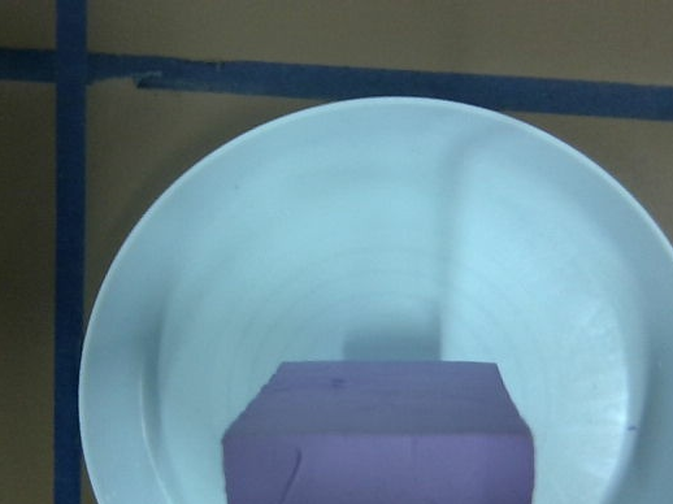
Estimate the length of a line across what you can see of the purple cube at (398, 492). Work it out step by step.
Real span ≈ 5.9 cm
Edges: (226, 492), (532, 492)
Span in the image = 532 − 226 = 306 px
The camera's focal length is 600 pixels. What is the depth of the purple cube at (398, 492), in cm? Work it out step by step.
Distance from the camera = focal length × real span ÷ span in the image = 600 × 5.9 ÷ 306 = 11.6 cm
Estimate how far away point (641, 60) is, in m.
0.177
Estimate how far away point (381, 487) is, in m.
0.116
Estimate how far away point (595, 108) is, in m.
0.181
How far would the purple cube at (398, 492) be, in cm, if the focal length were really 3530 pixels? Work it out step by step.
Distance from the camera = focal length × real span ÷ span in the image = 3530 × 5.9 ÷ 306 = 68.1 cm
